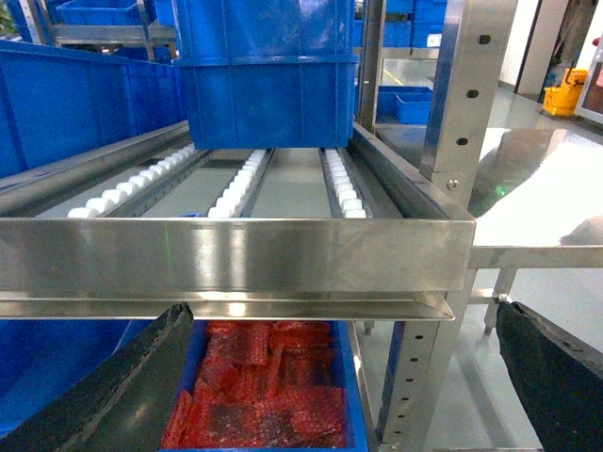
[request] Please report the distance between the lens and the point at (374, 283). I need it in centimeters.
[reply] 32.7
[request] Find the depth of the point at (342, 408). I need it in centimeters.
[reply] 68.0
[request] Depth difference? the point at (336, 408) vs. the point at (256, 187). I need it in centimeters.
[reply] 11.7
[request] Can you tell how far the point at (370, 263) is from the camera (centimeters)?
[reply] 31.8
